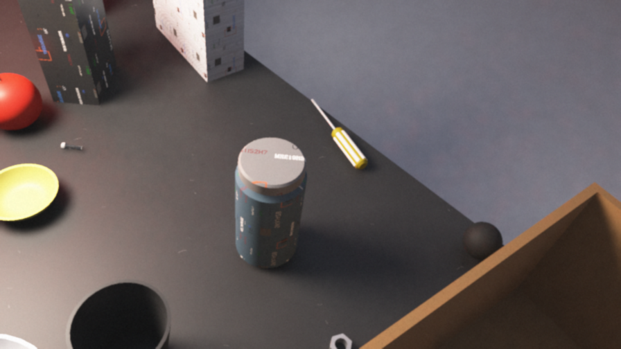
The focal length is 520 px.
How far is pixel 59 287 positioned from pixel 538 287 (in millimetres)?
489

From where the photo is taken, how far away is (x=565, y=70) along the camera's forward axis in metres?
2.059

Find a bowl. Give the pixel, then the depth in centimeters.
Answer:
(25,191), 57.8 centimeters

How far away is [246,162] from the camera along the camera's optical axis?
18.16 inches

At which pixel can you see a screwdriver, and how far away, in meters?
[346,144], 0.662 meters

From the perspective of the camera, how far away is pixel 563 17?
7.656 feet

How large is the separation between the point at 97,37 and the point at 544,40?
2.027 m

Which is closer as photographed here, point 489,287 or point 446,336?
point 489,287

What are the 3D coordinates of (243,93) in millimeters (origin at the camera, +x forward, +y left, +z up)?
(730, 95, 114)

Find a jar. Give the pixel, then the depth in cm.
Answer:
(269, 201), 45.9 cm

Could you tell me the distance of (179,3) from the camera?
0.701 metres

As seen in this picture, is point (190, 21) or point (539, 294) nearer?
point (539, 294)

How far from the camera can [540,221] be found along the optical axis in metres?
0.411

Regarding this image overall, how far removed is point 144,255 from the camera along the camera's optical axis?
0.545 m

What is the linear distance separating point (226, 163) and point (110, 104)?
7.32 inches

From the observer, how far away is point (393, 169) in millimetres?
664

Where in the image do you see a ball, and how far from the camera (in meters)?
(482, 240), 0.558 meters

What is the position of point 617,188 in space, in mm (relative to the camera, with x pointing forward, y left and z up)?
(1658, -985, -43)

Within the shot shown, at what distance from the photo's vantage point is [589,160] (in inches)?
68.03

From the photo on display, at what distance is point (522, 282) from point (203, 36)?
492 mm

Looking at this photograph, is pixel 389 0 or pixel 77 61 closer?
pixel 77 61
